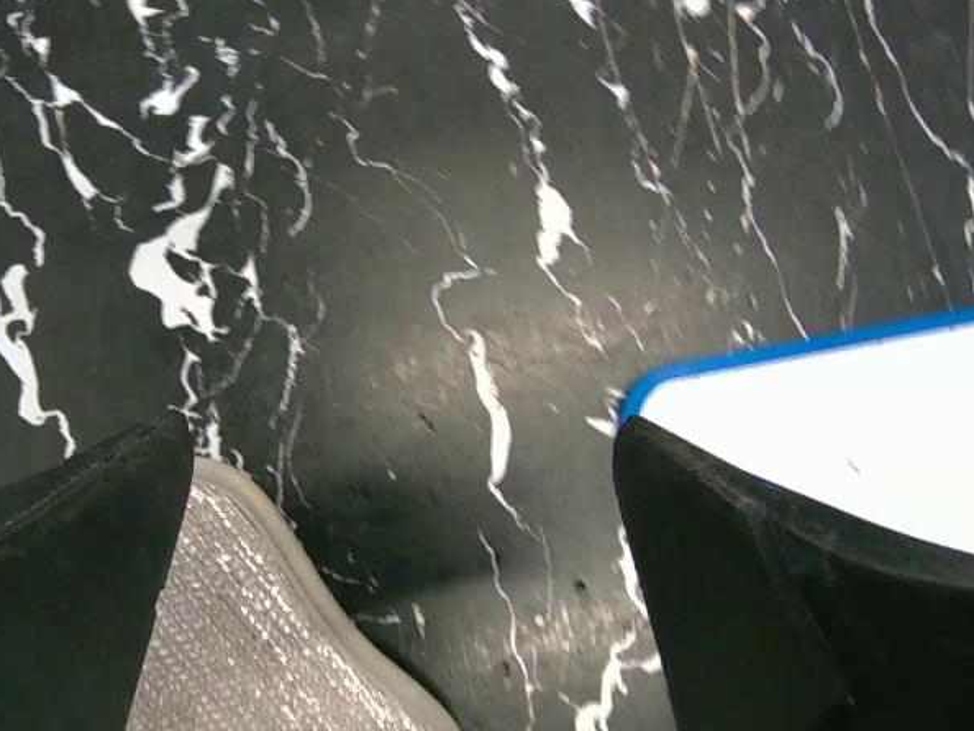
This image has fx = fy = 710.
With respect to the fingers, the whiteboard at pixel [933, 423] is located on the right.
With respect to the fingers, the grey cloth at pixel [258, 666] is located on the left.
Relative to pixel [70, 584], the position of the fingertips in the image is higher.
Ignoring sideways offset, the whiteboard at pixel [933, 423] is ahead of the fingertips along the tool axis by 4 centimeters.
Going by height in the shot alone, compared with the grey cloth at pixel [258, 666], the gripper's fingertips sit higher.
